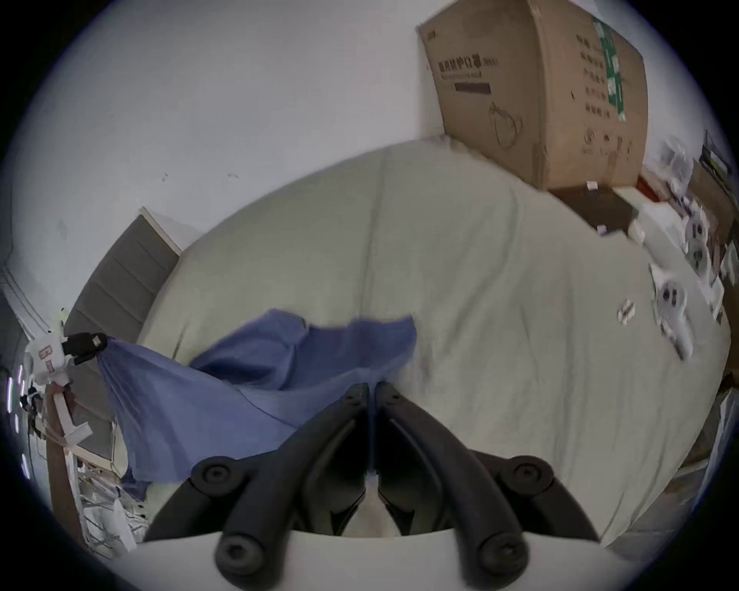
Q: Find the distance between pixel column 555, row 329 and the camera.
A: 19.9 centimetres
Q: how far away is pixel column 193, row 196 from the camera in this shot
A: 77.3 centimetres
Q: Checking: how far is pixel column 508, row 449 from my camera right now?
A: 14.9 centimetres
Q: Give me the range from the camera to pixel column 327, row 277.
A: 36.6 centimetres
Q: Find the depth of pixel column 239, row 367.
A: 29.3 centimetres
Q: How far away from the viewer does pixel column 318, row 117 sit?
A: 65.4 centimetres
Q: Depth of pixel column 528, row 181 from the viewer?
A: 37.7 centimetres
